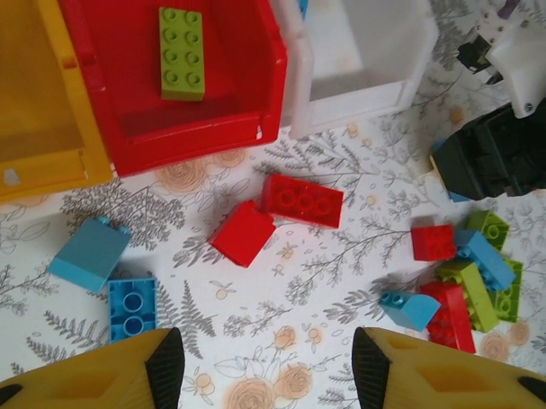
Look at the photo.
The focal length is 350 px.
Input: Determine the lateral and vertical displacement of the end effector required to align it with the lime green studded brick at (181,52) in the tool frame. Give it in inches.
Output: Left by 2.4 inches / up by 2.7 inches.
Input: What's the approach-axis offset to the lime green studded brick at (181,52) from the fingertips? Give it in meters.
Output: About 0.217 meters.
